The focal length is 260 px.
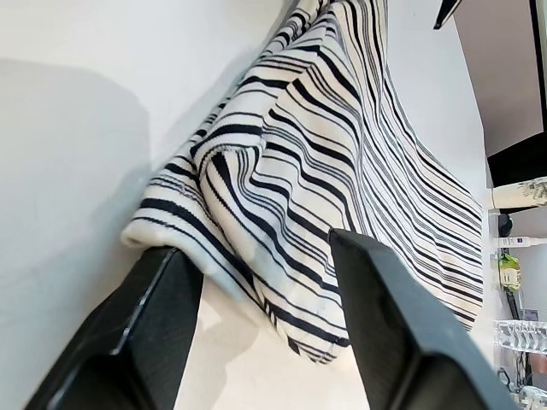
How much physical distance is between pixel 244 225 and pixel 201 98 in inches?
2.45

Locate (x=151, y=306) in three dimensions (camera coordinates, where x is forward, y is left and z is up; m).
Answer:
(0.060, 0.028, -0.020)

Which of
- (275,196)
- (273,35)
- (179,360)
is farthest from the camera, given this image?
(273,35)

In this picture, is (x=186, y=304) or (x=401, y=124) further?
(x=401, y=124)

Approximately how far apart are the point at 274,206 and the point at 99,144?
0.211 ft

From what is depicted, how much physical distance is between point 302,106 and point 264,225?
0.071 m

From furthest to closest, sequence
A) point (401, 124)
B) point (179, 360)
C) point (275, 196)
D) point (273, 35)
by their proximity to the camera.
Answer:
1. point (401, 124)
2. point (273, 35)
3. point (275, 196)
4. point (179, 360)

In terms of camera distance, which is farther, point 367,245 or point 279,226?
point 279,226

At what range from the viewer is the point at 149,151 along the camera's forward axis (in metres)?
0.094

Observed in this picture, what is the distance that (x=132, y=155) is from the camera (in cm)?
9.0

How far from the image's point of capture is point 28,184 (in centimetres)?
7.3

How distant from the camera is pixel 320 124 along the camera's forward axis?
13.8cm

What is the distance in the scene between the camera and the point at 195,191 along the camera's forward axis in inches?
3.44

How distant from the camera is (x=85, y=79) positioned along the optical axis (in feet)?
0.277

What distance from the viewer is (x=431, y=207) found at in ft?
0.975

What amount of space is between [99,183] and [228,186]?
4.1cm

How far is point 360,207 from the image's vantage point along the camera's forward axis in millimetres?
169

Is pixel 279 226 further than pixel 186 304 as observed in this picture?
Yes

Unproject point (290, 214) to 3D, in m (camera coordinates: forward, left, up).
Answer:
(0.117, -0.008, 0.003)

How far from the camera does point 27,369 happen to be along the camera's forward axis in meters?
0.068

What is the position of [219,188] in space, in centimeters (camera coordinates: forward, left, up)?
(8.8, 1.8, 1.1)

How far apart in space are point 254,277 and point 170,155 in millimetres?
56
